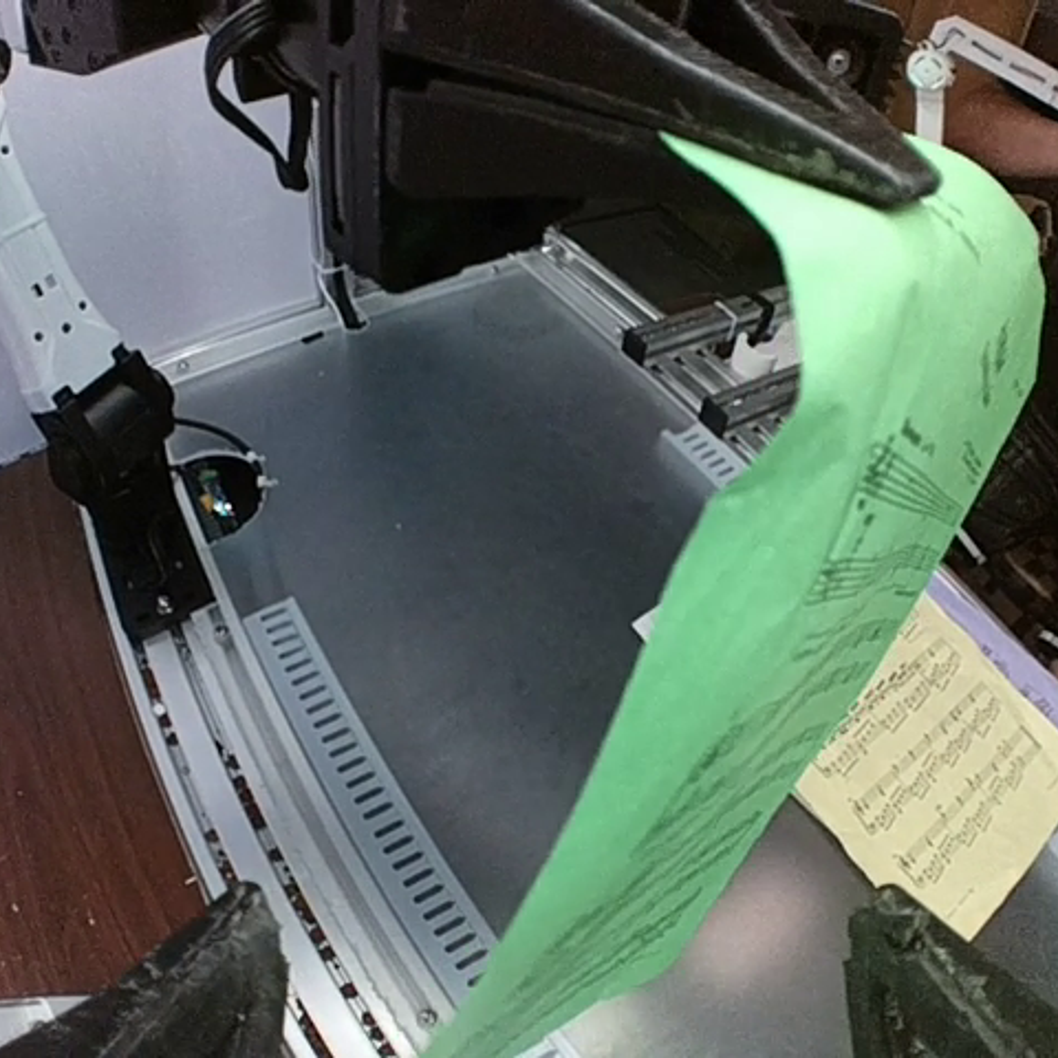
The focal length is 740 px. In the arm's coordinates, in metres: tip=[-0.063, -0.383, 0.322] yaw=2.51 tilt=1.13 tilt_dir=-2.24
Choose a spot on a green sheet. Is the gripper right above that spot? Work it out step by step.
Green sheet: at (801, 571)
Going straight down, the gripper lands at: (516, 1040)
Gap right in the picture ≈ 0.022 m
Gap up in the picture ≈ 0.030 m
Picture right, in the arm's axes = (cos(yaw), sin(yaw)) = (cos(2.51), sin(2.51)) = (-0.807, 0.590)
Picture up, in the arm's axes = (-sin(yaw), cos(yaw)) = (-0.590, -0.807)
Move = gap right * picture right + gap up * picture up = 0.022 * (-0.807, 0.590) + 0.030 * (-0.590, -0.807) = (-0.035, -0.011) m
Target = tip + move = (-0.063, -0.383) + (-0.035, -0.011) = (-0.098, -0.394) m
Distance to move = sqrt((-0.035)^2 + (-0.011)^2) = 0.037 m
Lined up (within 0.02 m)? 0.037 >= 0.02, so no
